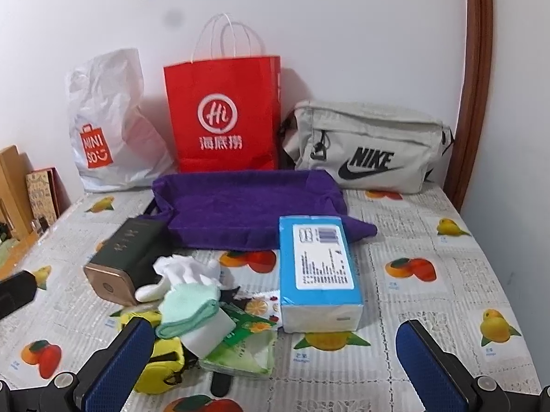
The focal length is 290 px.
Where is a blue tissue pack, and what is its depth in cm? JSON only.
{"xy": [319, 286], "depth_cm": 30.4}
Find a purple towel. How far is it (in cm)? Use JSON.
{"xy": [211, 210], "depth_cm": 52.9}
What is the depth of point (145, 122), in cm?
55.6
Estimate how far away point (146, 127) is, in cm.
55.8
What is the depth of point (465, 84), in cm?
53.8
